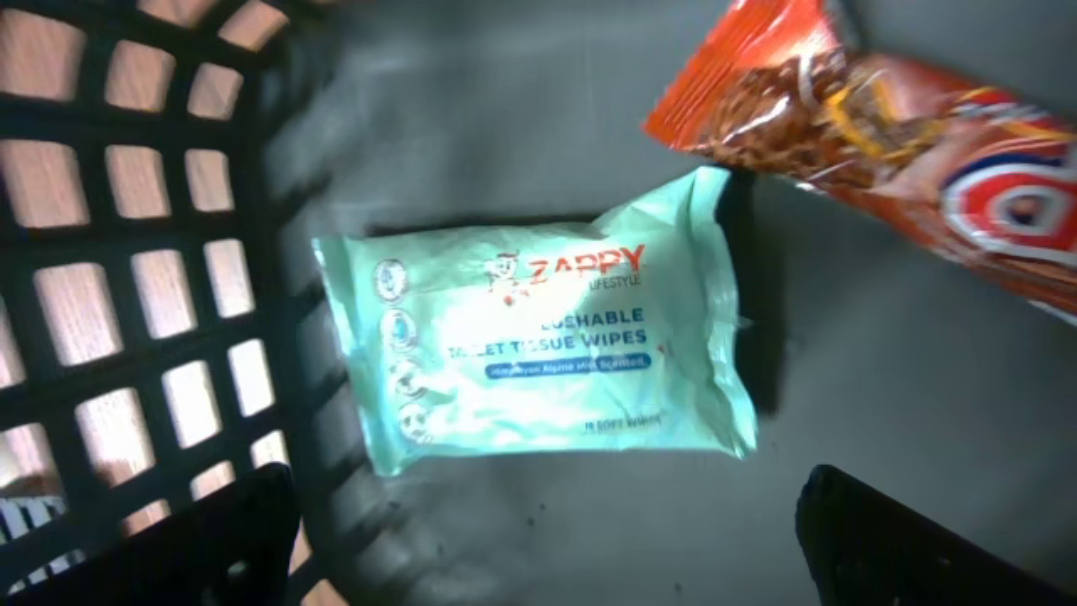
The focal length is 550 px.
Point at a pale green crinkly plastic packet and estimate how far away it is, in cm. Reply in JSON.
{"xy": [535, 337], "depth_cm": 15.8}
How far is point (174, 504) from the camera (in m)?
0.163
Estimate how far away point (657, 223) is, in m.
0.148
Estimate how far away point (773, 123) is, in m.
0.132
